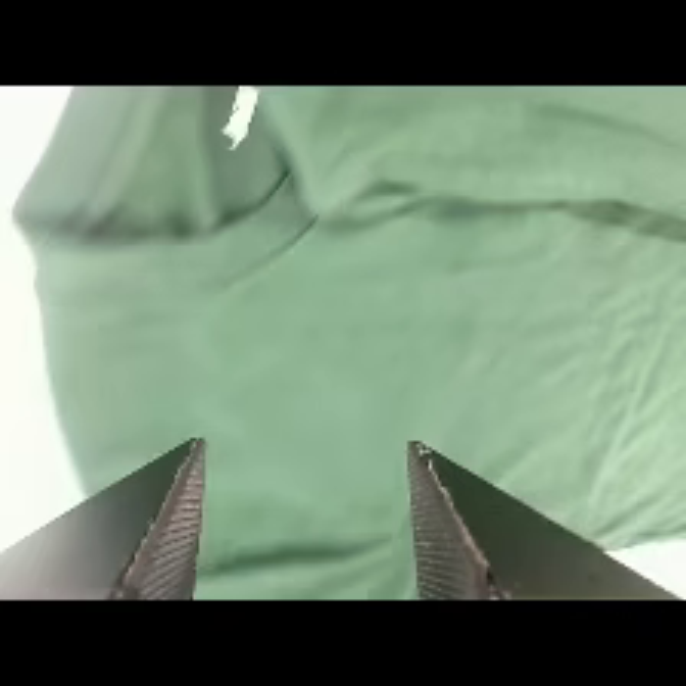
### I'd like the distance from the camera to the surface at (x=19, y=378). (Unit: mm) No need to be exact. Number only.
269

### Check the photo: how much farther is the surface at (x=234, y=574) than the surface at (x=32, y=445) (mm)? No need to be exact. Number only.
85

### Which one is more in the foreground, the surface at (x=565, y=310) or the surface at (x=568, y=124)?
surface at (x=568, y=124)

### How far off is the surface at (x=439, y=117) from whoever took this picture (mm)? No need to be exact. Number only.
281

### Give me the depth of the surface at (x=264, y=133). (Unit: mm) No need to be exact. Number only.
257

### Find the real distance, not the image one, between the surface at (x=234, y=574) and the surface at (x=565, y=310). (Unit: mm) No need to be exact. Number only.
213

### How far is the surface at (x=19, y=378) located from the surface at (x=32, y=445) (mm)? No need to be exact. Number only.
32

